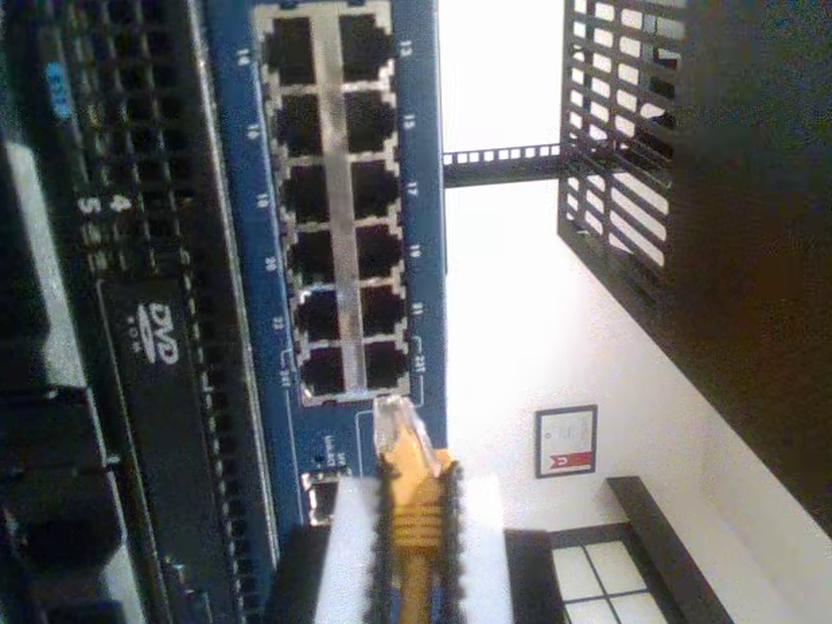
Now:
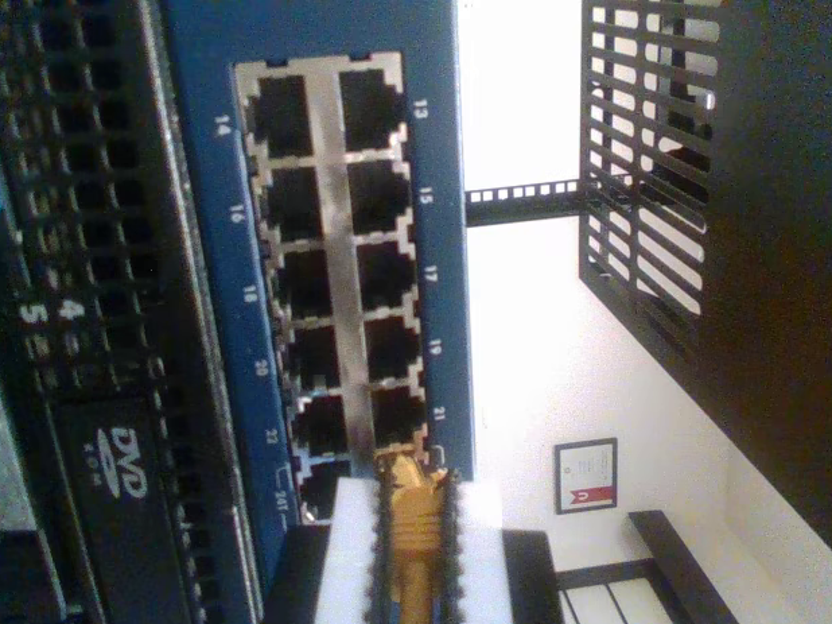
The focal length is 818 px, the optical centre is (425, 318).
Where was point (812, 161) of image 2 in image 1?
[762, 118]
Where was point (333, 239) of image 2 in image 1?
[331, 156]
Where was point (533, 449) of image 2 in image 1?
[515, 414]
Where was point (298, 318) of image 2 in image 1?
[300, 223]
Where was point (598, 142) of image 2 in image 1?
[578, 103]
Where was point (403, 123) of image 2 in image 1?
[391, 59]
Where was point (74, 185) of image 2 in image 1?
[125, 100]
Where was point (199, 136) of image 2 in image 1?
[224, 65]
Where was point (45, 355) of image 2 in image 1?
[96, 241]
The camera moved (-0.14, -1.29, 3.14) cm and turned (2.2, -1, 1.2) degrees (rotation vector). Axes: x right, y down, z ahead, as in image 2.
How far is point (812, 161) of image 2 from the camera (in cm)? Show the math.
Match in image 1: (762, 118)
Lens distortion: small
With the camera's turn undone = (762, 118) rotated by (-2.2, 1, -1.2) degrees = (772, 143)
Disparity in x = 772 - 812 = -40 px
Pixels from centre = 772 - 425 = 347 px
Depth = (focal length * move right - pixels from centre * move ahead) / disparity = (818 * (-0.14) - 347 * 3.14) / (-40) = (-114.52 - 1089.58) / (-40) = -1204.1 / (-40) = 30.1 cm
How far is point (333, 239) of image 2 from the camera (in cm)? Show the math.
Match in image 1: (331, 156)
Lens distortion: small
With the camera's turn undone = (331, 156) rotated by (-2.2, 1, -1.2) degrees = (343, 191)
Disparity in y = 191 - 239 = -48 px
Pixels from centre = 191 - 318 = -127 px
Depth = (focal length * move down - pixels from centre * move ahead) / disparity = (818 * (-1.29) - (-127) * 3.14) / (-48) = (-1055.22 - (-398.78)) / (-48) = -656.44 / (-48) = 13.7 cm
